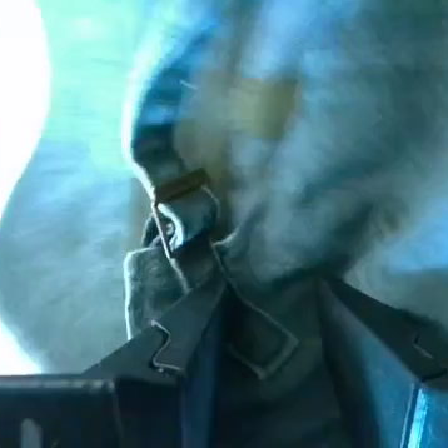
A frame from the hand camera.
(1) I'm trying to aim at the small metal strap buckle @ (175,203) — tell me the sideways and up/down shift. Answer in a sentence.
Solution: That's 0.029 m left and 0.023 m up.
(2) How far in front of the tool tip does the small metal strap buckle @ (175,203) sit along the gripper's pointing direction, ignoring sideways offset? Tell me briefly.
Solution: Around 0.011 m to go.
